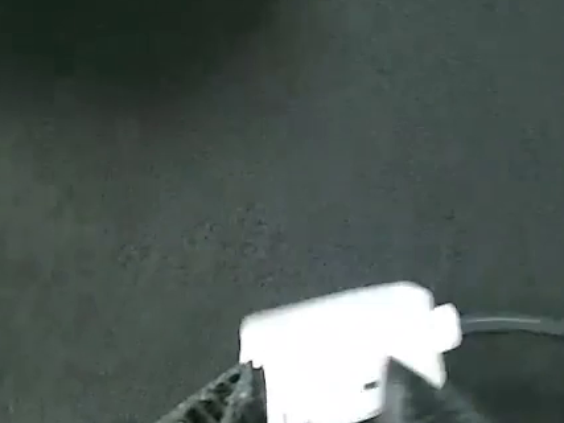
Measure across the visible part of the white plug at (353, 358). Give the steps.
Actual span ≈ 4.7 cm
Edge pixels: (265, 387), (459, 325)
Span in the image = √((459 - 265)² + (387 - 325)²) = 204 px
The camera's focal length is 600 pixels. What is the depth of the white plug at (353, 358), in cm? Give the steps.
Depth = focal length · actual span / span in the image = 600 · 4.7 / 204 = 13.8 cm
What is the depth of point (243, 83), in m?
0.222
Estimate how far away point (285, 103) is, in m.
0.221
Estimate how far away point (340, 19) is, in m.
0.232
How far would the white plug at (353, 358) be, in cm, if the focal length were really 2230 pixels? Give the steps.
Depth = focal length · actual span / span in the image = 2230 · 4.7 / 204 = 51.4 cm
